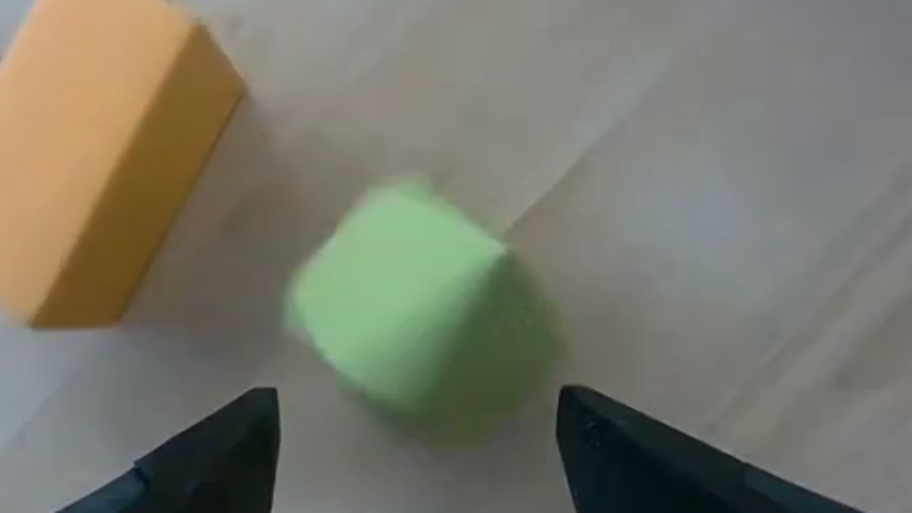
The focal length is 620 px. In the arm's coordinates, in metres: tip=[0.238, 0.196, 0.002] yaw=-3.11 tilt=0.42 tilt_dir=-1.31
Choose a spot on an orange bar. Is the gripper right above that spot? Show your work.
Orange bar: at (71, 145)
Spot straight below the gripper: (429, 409)
Gap right in the image ≈ -0.060 m
Gap up in the image ≈ 0.047 m
Image right, in the arm's axes = (cos(yaw), sin(yaw)) = (cos(-3.11), sin(-3.11)) = (-1.000, -0.032)
Image up, in the arm's axes = (-sin(yaw), cos(yaw)) = (0.032, -1.000)
Move = gap right * image right + gap up * image up = -0.060 * (-1.000, -0.032) + 0.047 * (0.032, -1.000) = (0.062, -0.045) m
Goal = tip + move = (0.238, 0.196) + (0.062, -0.045) = (0.300, 0.151) m
Length of the move = sqrt(0.062^2 + (-0.045)^2) = 0.077 m
Lined up (within 0.02 m)? 0.077 >= 0.02, so no
